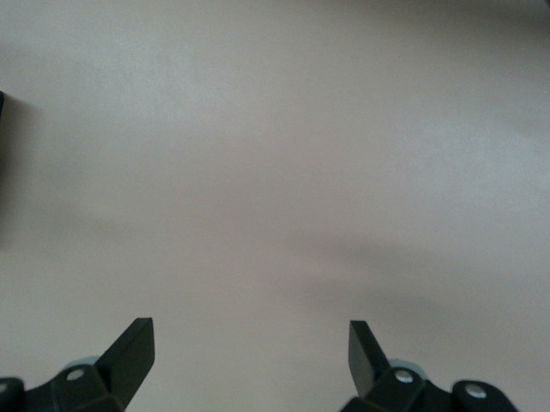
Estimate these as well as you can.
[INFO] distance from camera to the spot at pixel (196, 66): 50.8 cm
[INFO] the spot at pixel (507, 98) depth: 51.4 cm
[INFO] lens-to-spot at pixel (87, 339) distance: 57.5 cm
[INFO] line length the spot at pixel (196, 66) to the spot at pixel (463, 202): 47.7 cm
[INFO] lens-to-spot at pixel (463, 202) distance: 53.8 cm
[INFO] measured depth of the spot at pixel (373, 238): 54.7 cm
